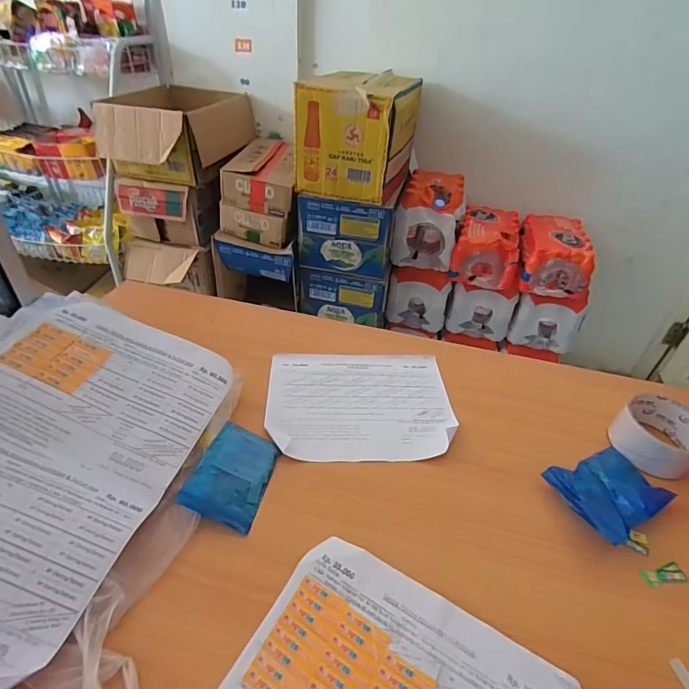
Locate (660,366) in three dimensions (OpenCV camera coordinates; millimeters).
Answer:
(1188, 81, 1571)

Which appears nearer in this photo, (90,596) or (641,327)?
(90,596)

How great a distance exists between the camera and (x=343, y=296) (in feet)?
4.437

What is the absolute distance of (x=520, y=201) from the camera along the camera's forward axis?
1593 mm

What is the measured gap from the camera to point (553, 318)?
1349mm

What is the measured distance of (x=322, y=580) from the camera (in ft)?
1.098

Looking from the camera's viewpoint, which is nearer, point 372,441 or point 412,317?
point 372,441

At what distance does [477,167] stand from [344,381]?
138.7 centimetres

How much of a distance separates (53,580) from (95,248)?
1.431 meters

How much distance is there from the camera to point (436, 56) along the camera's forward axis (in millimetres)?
1481

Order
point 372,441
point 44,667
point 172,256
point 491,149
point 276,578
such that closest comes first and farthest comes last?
point 44,667, point 276,578, point 372,441, point 172,256, point 491,149

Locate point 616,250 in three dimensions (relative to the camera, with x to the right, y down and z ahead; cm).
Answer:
(100.1, -34.4, 153.7)

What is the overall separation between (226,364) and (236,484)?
132 millimetres

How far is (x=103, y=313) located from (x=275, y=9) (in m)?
1.342

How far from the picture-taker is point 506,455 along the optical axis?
434 millimetres

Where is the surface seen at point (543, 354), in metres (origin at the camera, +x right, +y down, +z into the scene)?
(0.685, 0.034, 1.437)

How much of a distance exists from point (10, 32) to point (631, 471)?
2.085 m

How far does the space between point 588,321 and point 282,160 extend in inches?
52.24

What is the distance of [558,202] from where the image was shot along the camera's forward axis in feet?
5.087

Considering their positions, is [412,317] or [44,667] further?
[412,317]

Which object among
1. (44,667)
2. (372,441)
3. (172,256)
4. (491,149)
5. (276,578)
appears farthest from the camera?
(491,149)

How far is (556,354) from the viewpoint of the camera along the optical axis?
4.672 ft

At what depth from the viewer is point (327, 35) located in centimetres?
145.5
